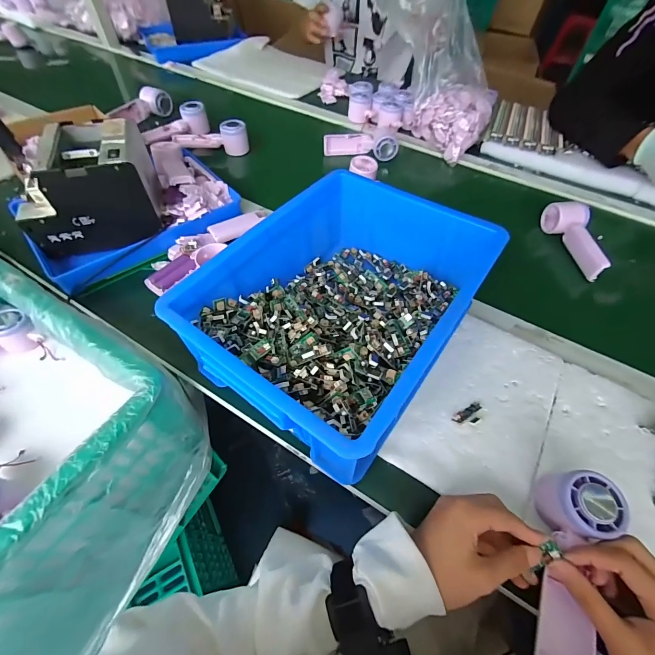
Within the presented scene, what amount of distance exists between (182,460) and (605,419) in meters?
0.547

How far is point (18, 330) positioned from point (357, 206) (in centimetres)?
57.6

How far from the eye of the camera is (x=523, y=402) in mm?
411

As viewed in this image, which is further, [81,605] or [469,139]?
[469,139]

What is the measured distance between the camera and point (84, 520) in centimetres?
35.8

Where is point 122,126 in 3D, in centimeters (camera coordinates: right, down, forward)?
(-30.0, -29.6, 48.2)

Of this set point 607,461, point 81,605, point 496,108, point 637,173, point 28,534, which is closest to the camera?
point 28,534

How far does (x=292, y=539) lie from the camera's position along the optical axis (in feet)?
1.812

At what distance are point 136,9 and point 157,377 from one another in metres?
1.305

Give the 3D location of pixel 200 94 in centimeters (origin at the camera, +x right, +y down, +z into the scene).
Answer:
(-44.6, -82.0, 115.9)

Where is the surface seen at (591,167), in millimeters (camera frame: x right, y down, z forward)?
(568, -345, 707)

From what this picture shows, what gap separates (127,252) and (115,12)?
1055mm

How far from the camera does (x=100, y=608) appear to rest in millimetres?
449

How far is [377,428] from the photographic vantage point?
0.266 metres

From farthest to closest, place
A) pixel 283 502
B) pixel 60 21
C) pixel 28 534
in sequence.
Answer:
1. pixel 60 21
2. pixel 283 502
3. pixel 28 534

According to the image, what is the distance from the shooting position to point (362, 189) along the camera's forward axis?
0.487 metres

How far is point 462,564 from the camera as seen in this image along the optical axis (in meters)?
0.276

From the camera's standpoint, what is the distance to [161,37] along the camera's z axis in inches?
42.62

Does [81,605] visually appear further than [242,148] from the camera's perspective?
No

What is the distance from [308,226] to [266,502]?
861mm

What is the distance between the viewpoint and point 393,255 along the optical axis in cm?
53.3

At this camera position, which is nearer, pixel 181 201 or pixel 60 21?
pixel 181 201

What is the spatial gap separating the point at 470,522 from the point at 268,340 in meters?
0.251
